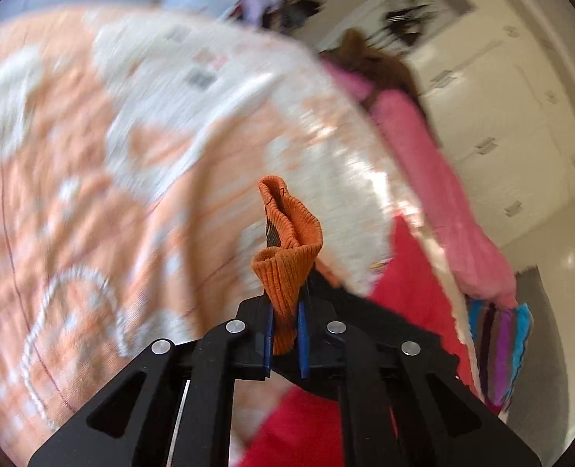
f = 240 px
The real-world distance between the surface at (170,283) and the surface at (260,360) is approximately 88 millimeters.
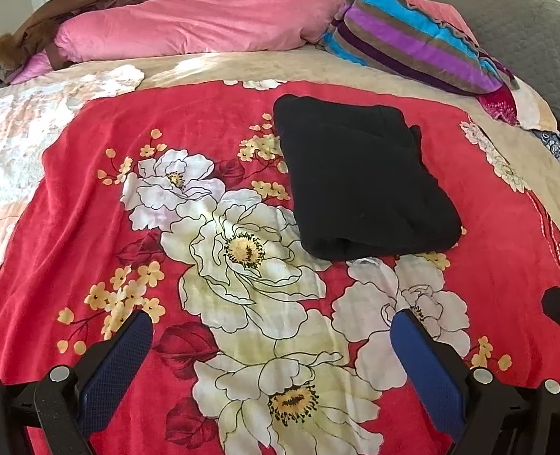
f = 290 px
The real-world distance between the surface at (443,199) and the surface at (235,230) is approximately 238 millimeters.
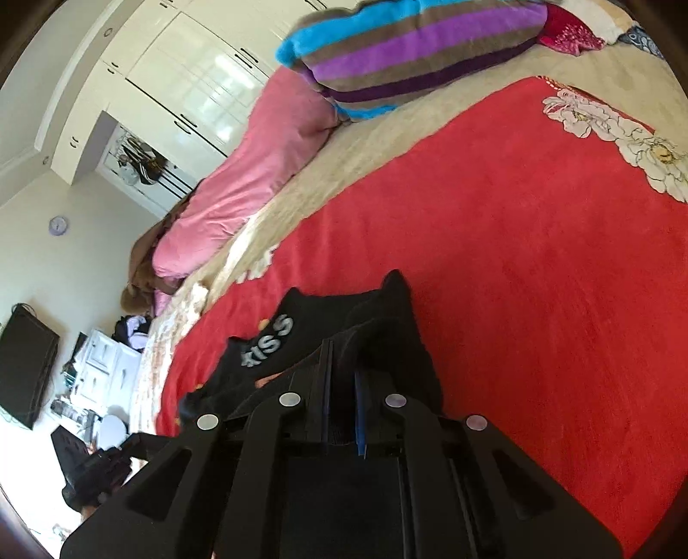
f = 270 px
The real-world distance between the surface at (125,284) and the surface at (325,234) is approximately 2568 millimeters.
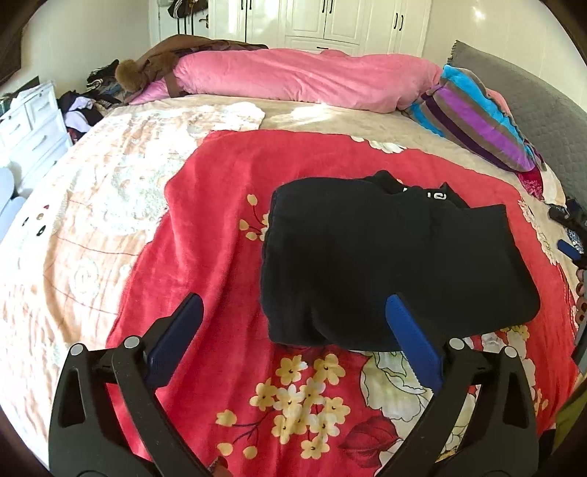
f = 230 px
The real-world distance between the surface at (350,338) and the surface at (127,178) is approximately 429 millimeters.
